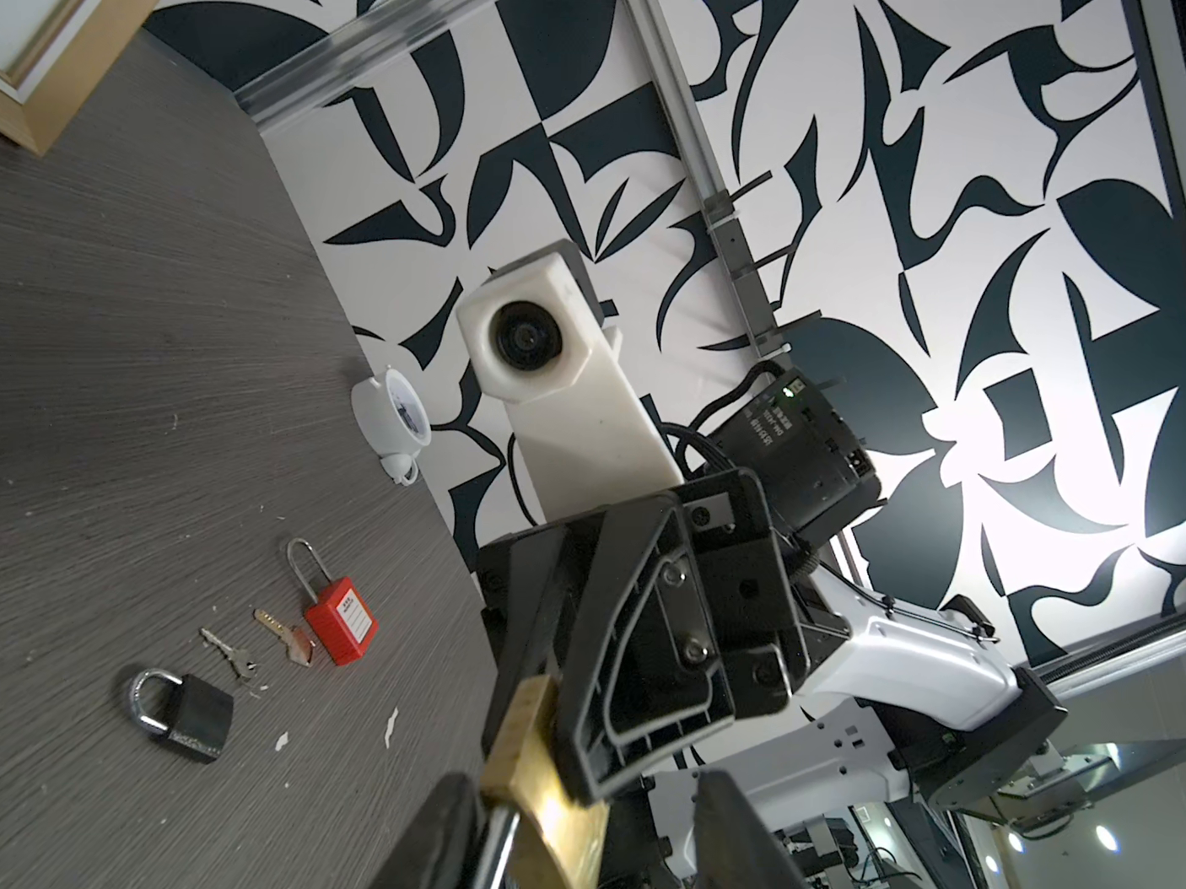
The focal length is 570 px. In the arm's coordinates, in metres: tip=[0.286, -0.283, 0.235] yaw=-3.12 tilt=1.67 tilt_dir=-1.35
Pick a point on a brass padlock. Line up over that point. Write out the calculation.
Brass padlock: pixel (546, 790)
Spot straight below the gripper: (542, 827)
Error right in the image ≈ -0.001 m
Error up in the image ≈ 0.006 m
Image right, in the arm's axes = (cos(yaw), sin(yaw)) = (cos(-3.12), sin(-3.12)) = (-1.000, -0.022)
Image up, in the arm's axes = (-sin(yaw), cos(yaw)) = (0.022, -1.000)
Move = error right * image right + error up * image up = -0.001 * (-1.000, -0.022) + 0.006 * (0.022, -1.000) = (0.001, -0.006) m
Goal = tip + move = (0.286, -0.283) + (0.001, -0.006) = (0.287, -0.289) m
Length of the move = sqrt(0.001^2 + (-0.006)^2) = 0.006 m
Already lined up (within 0.02 m)? 0.006 < 0.02, so yes
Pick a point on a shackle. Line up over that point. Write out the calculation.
Shackle: pixel (487, 875)
Spot straight below the gripper: (542, 827)
Error right in the image ≈ -0.004 m
Error up in the image ≈ -0.010 m
Image right, in the arm's axes = (cos(yaw), sin(yaw)) = (cos(-3.12), sin(-3.12)) = (-1.000, -0.022)
Image up, in the arm's axes = (-sin(yaw), cos(yaw)) = (0.022, -1.000)
Move = error right * image right + error up * image up = -0.004 * (-1.000, -0.022) + (-0.010) * (0.022, -1.000) = (0.004, 0.010) m
Goal = tip + move = (0.286, -0.283) + (0.004, 0.010) = (0.290, -0.273) m
Length of the move = sqrt(0.004^2 + 0.010^2) = 0.011 m
Already lined up (within 0.02 m)? 0.011 < 0.02, so yes
